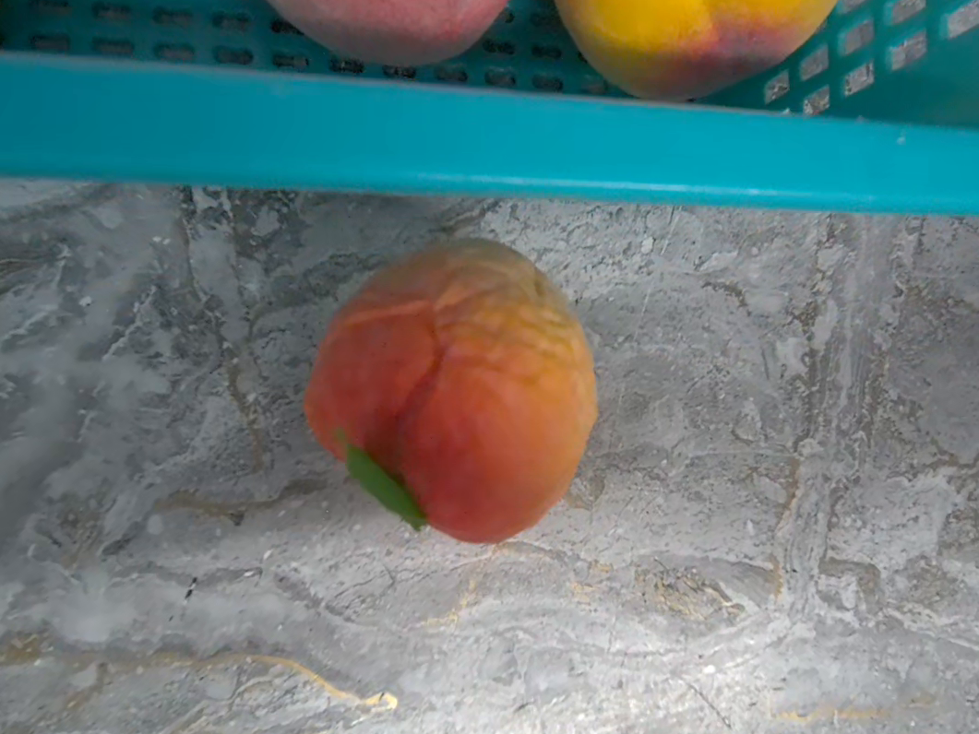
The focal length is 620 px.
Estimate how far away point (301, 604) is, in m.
0.18
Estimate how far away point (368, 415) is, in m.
0.13
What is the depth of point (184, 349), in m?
0.17
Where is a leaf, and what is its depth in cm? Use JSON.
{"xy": [381, 484], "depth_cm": 12.8}
